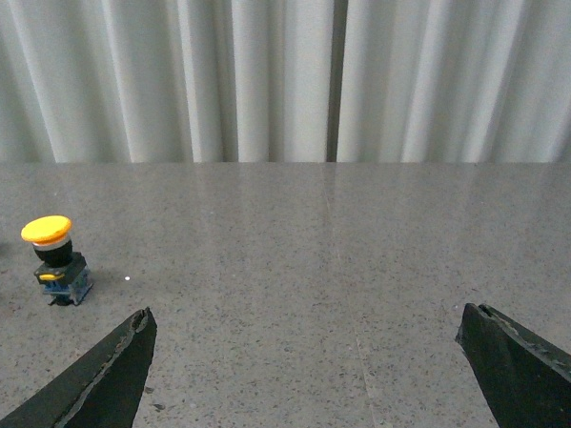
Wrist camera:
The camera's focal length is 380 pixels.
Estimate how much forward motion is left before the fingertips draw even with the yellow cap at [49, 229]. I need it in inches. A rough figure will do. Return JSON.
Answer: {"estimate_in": 8}
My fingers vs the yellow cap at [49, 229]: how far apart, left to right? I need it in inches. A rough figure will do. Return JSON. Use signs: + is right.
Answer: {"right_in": -7}
